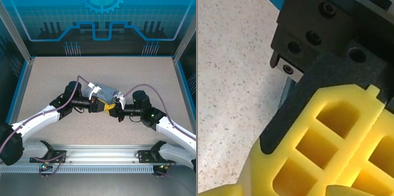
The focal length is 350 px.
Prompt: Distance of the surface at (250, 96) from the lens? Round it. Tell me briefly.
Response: Depth: 47 cm.

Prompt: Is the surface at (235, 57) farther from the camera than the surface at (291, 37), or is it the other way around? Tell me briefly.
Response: Looks like the surface at (235, 57).

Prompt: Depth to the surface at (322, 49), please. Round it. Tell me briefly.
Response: Maybe 14 cm.

